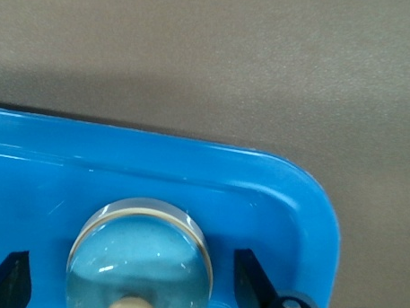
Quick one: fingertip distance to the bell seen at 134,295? 4.0 cm
